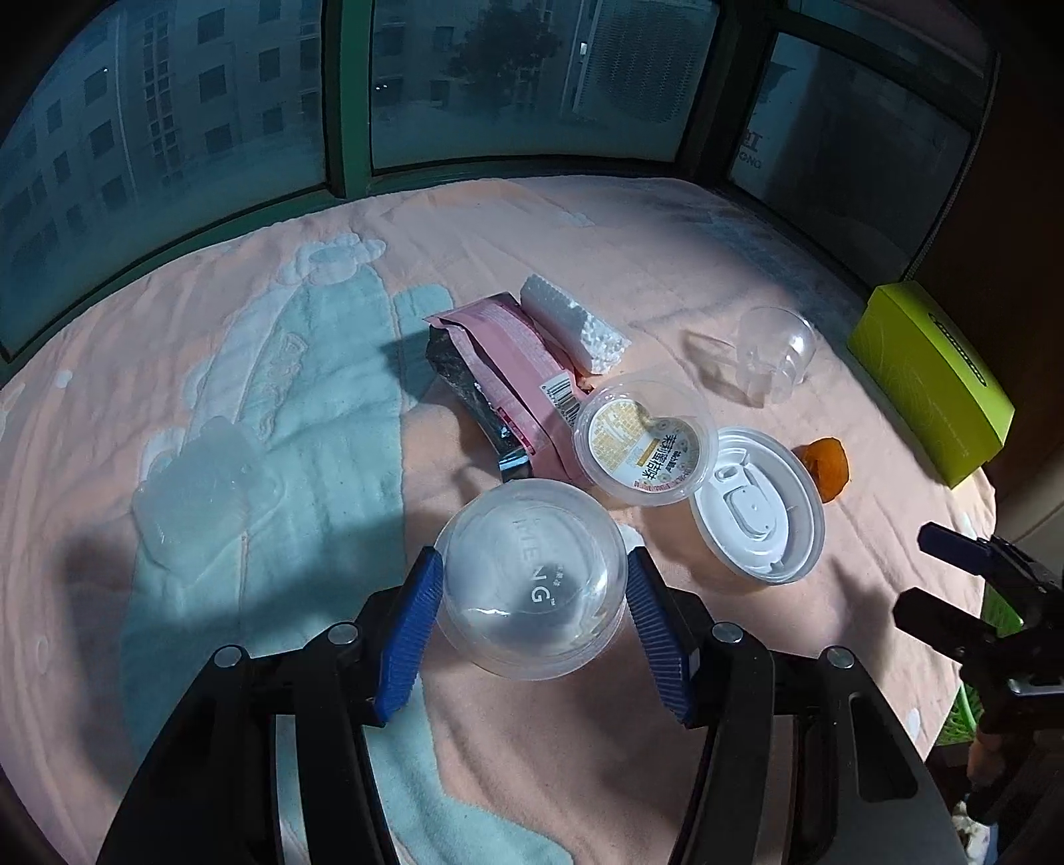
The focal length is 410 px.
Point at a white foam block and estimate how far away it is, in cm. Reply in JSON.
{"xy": [596, 346], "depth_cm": 20.8}
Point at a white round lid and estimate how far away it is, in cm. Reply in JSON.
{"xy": [759, 512], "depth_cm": 20.0}
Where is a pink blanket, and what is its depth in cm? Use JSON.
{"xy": [582, 758], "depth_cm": 13.3}
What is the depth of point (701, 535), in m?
0.197
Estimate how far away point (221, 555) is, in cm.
15.8
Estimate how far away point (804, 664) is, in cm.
6.4
